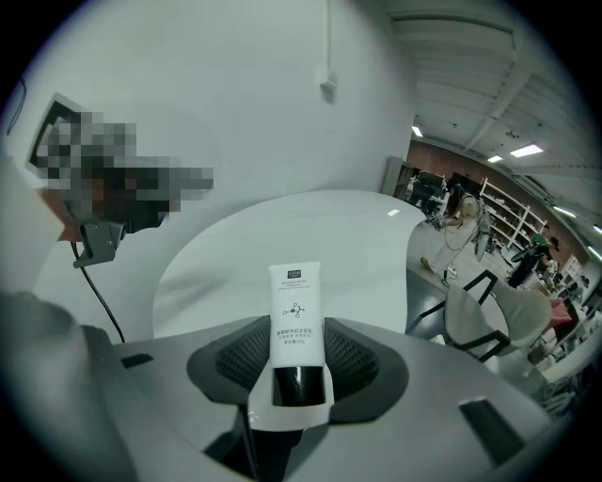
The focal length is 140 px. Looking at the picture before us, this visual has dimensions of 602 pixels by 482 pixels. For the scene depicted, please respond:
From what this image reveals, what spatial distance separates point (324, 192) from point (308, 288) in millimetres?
737

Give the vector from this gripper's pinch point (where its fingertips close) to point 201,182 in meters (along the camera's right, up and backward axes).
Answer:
(-0.096, 0.122, -0.021)

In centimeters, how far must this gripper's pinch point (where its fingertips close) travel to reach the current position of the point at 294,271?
3.6

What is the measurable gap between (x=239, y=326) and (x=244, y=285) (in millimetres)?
176

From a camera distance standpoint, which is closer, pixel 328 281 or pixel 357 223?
pixel 328 281

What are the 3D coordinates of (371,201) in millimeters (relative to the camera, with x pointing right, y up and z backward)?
(390, 240, -693)

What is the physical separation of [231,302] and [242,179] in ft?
1.507

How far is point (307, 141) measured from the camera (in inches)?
22.94

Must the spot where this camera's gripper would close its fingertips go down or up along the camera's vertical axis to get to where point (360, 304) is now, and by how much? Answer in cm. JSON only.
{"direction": "down", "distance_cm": 4.8}

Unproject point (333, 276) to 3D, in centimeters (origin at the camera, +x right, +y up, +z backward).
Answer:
(7.1, -5.9, -27.9)

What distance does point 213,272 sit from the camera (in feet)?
0.886

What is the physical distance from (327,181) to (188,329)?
89.8cm

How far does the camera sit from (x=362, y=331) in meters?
0.075

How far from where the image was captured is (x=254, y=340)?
0.280ft

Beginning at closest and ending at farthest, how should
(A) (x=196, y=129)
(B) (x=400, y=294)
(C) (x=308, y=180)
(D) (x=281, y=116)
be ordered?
1. (B) (x=400, y=294)
2. (A) (x=196, y=129)
3. (D) (x=281, y=116)
4. (C) (x=308, y=180)

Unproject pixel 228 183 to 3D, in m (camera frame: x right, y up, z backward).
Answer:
(-0.257, 0.234, -0.467)

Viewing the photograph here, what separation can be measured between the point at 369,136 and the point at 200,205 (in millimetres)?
1175

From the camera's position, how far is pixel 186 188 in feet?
0.377

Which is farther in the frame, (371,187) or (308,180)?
(371,187)

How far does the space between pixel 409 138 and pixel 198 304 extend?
264.9 centimetres

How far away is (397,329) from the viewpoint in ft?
0.614

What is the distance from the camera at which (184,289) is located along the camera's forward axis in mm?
228

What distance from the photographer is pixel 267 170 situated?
545 mm

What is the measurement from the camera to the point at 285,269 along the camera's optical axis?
12.5 cm

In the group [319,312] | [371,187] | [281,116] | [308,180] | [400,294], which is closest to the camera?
[319,312]

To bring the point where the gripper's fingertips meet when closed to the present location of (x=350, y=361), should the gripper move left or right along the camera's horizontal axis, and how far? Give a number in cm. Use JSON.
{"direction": "right", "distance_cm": 3.8}

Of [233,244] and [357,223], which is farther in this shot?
[357,223]
